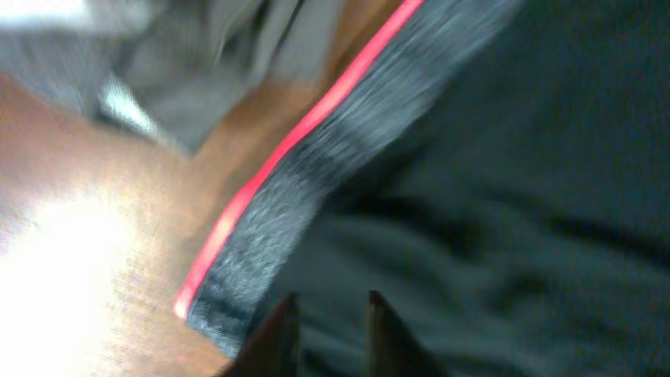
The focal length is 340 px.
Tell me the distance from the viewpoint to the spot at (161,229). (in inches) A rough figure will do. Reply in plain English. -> As far as I can tell, the spot at (161,229) is 8 inches from the camera.
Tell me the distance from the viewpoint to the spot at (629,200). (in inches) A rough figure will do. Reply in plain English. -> As far as I can tell, the spot at (629,200) is 8 inches from the camera.
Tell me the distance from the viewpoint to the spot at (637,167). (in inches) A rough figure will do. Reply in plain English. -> As far as I can tell, the spot at (637,167) is 8 inches from the camera.
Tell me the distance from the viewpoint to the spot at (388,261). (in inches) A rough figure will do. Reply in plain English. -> As far as I can tell, the spot at (388,261) is 8 inches from the camera.
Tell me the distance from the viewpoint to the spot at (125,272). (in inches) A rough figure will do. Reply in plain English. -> As far as I can tell, the spot at (125,272) is 9 inches from the camera.
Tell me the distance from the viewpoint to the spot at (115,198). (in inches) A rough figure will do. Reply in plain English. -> As far as I can tell, the spot at (115,198) is 8 inches from the camera.
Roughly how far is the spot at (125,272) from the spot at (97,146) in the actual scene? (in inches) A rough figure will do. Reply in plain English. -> Measured in 3D, the distance from the spot at (125,272) to the spot at (97,146) is 3 inches.
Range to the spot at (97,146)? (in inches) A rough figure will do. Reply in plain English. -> From the viewpoint of this photo, the spot at (97,146) is 8 inches away.
